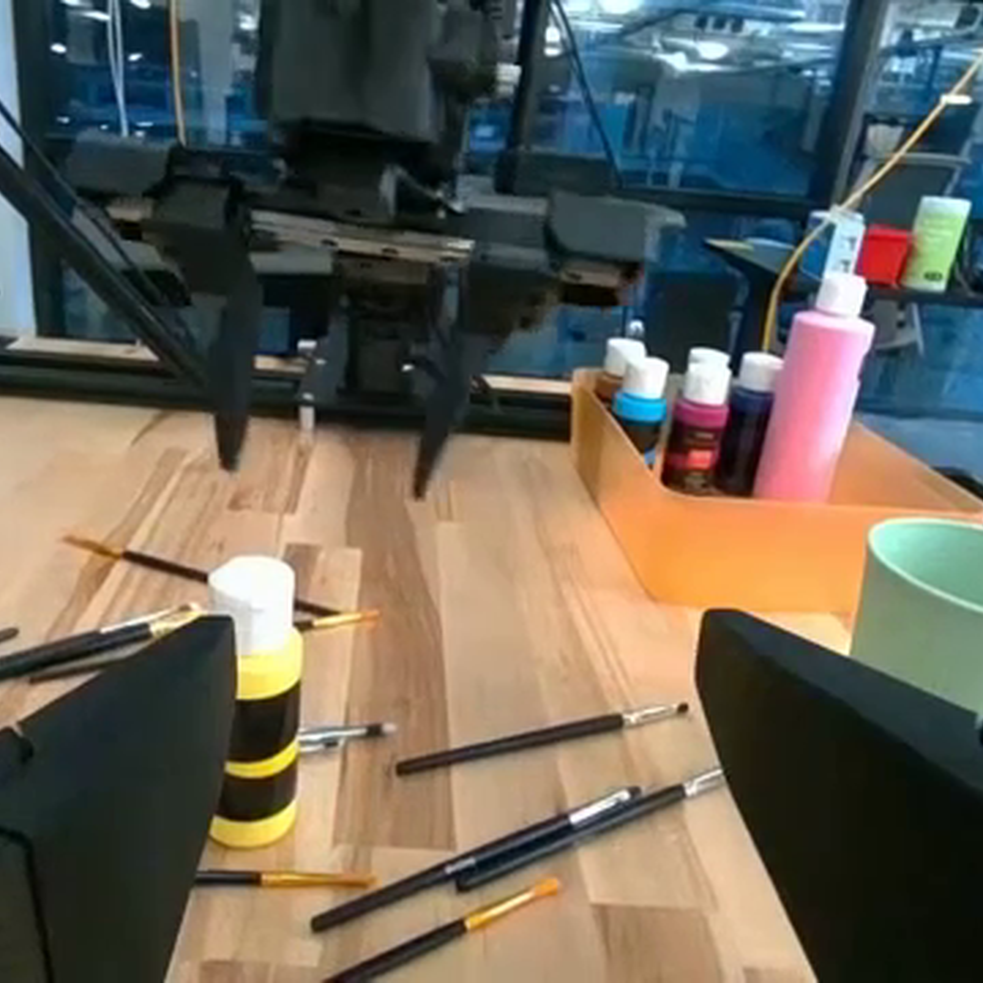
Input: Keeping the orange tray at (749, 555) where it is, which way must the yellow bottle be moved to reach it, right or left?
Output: right
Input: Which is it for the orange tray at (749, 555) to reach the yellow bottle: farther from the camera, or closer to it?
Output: closer
